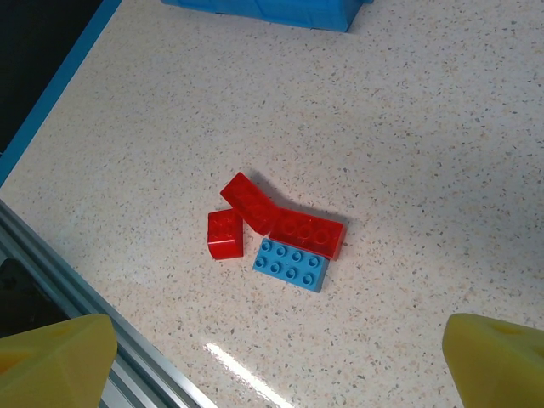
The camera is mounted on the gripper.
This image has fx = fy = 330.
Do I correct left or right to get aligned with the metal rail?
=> My answer: left.
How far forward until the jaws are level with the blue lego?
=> The blue lego is 17.8cm ahead.
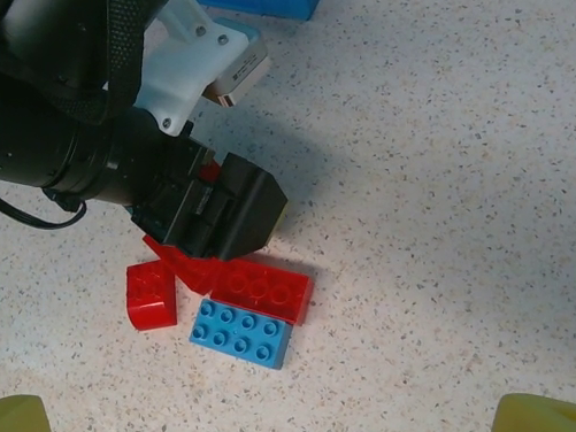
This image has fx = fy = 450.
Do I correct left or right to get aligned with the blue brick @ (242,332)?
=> My answer: left.
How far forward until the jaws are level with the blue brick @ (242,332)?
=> The blue brick @ (242,332) is 17.6cm ahead.
